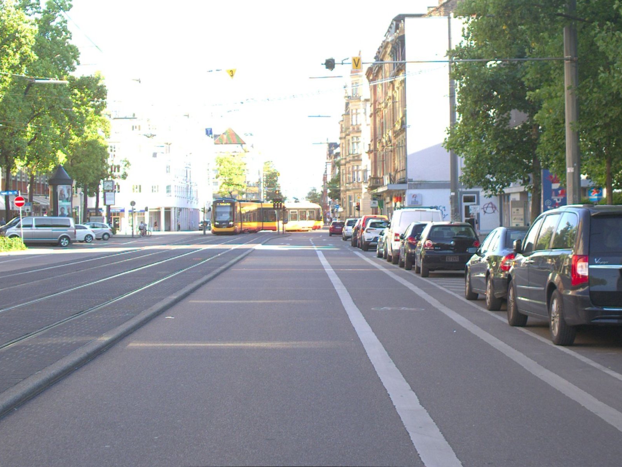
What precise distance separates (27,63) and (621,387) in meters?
70.0

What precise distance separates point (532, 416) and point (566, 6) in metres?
25.4

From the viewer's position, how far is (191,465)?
8.35 meters

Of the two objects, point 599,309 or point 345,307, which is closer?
point 599,309

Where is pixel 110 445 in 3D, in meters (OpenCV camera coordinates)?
(-1.36, 1.43, 9.02)

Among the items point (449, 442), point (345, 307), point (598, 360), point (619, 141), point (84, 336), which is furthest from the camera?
point (619, 141)

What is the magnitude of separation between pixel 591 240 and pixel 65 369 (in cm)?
661

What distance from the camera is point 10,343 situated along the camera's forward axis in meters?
15.8

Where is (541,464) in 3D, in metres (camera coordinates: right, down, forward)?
(1.47, 1.46, 8.53)

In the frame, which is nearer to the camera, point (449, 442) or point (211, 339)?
point (449, 442)

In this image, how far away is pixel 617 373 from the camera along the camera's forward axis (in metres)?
13.8

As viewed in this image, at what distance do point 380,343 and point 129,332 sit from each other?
319 centimetres

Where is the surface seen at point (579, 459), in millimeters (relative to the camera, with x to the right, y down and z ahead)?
(1735, 1453, 8652)

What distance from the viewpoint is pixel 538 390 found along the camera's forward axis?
12.3 metres

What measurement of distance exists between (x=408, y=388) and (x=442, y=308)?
36.4 feet

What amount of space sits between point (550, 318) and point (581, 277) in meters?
2.04

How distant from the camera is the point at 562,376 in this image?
13.5 meters

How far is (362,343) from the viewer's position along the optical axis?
16.7m

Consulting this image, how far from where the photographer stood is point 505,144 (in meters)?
50.4

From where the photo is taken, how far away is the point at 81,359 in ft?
44.9

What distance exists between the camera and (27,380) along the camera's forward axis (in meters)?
11.8

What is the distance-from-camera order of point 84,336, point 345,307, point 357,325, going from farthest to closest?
point 345,307
point 357,325
point 84,336

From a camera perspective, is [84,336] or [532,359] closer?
[532,359]
